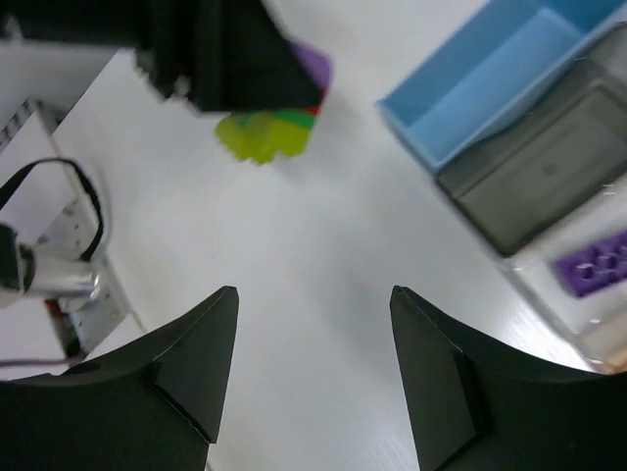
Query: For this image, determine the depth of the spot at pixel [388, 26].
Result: around 15.4in
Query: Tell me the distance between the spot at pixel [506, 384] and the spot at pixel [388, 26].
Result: around 16.2in
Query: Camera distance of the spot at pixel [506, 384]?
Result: around 2.4in
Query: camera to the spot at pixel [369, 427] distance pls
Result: around 13.5in
